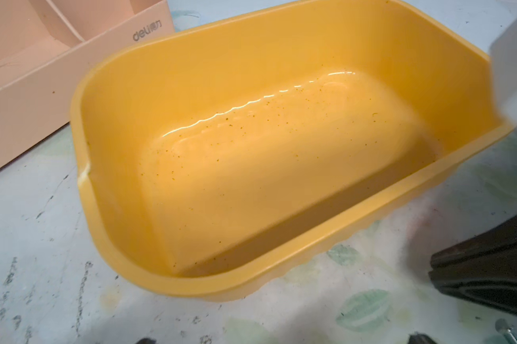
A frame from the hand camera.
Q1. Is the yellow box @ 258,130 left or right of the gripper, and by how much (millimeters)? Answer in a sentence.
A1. Lining my fingers up with the yellow box @ 258,130 takes a sideways move of 21 millimeters left.

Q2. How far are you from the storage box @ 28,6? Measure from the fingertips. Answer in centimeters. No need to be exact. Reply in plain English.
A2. Straight-line range from the fingertips to the storage box @ 28,6: 30 centimeters.

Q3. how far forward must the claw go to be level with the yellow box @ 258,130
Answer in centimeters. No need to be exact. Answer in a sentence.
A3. Counting only the direction the gripper points, the yellow box @ 258,130 is ahead of the jaw tips by 15 centimeters.

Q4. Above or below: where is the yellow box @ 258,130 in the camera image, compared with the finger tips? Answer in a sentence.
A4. The yellow box @ 258,130 appears above the finger tips in the camera image.

